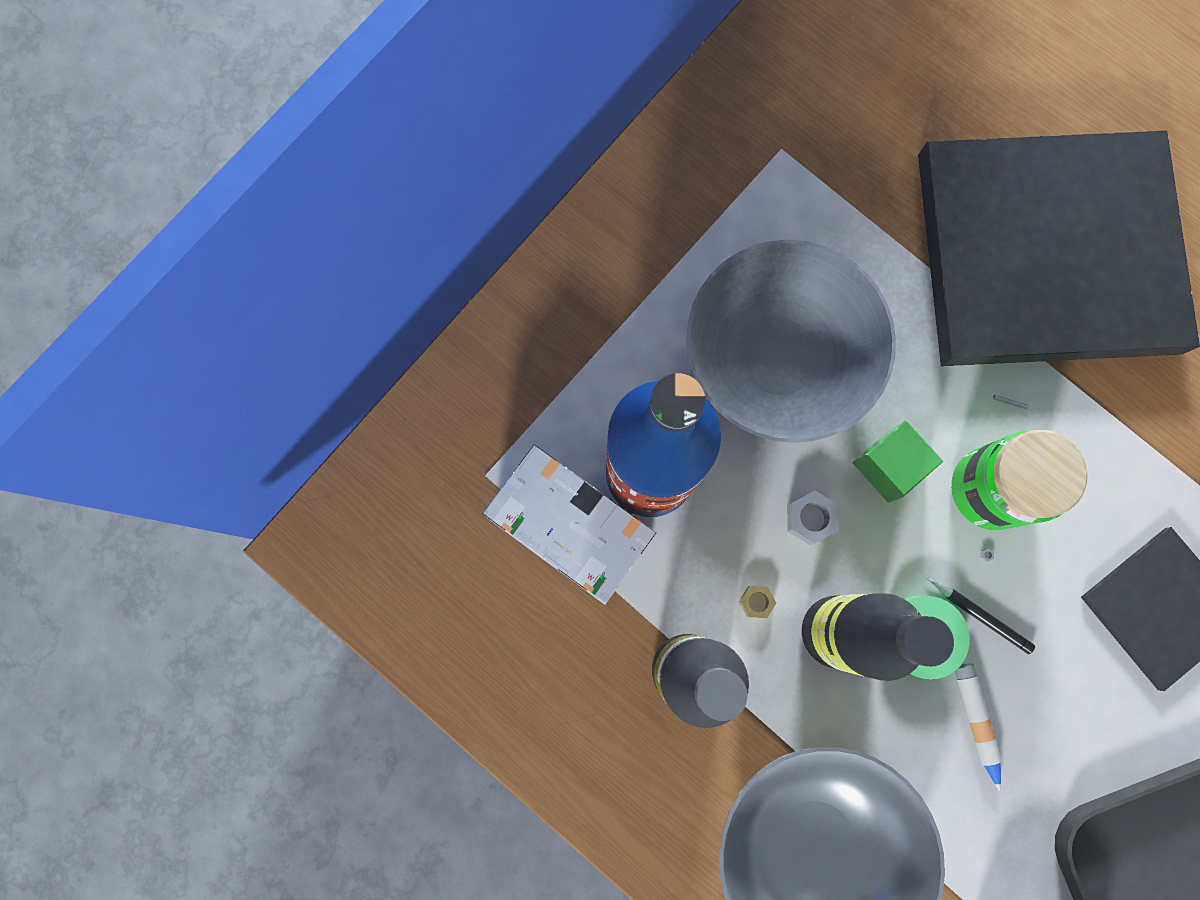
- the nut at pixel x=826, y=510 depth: 81.9 cm
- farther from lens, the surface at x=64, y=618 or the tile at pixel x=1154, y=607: The surface at x=64, y=618
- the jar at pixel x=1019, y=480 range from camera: 73.6 cm
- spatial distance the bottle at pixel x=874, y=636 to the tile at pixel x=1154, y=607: 32.4 cm
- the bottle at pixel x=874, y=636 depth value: 64.7 cm
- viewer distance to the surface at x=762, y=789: 77.8 cm
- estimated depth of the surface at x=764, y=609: 81.5 cm
